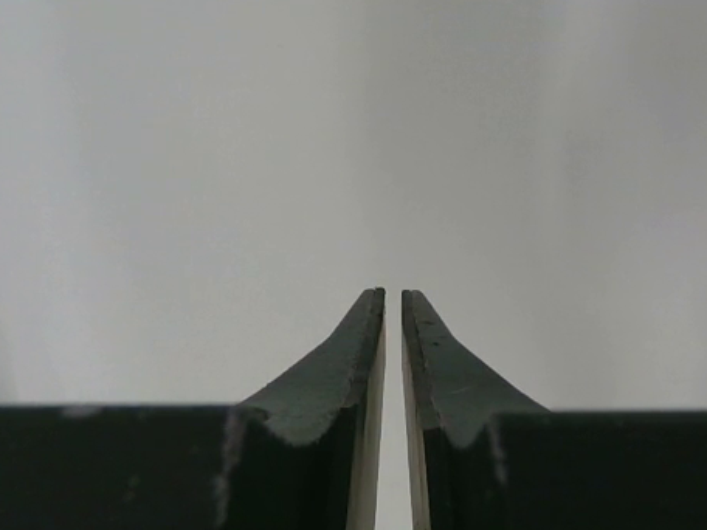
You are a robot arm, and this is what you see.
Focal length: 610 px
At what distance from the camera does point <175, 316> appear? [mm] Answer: around 418 millimetres
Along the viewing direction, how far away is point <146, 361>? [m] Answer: around 0.444 metres
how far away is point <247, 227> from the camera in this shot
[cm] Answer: around 37.1 centimetres
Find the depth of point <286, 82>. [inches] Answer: around 13.1 inches
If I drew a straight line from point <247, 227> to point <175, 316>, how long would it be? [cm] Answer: around 9.3 centimetres
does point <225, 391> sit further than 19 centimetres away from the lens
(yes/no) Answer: yes
